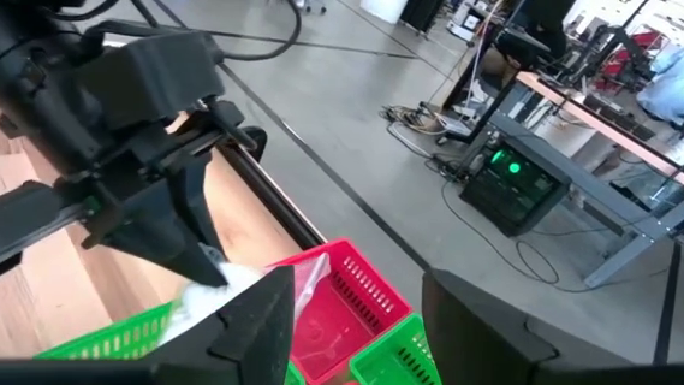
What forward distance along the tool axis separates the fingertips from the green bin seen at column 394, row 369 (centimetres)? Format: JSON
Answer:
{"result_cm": 22.9}
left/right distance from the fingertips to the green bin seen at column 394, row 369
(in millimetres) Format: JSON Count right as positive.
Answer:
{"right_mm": 65}
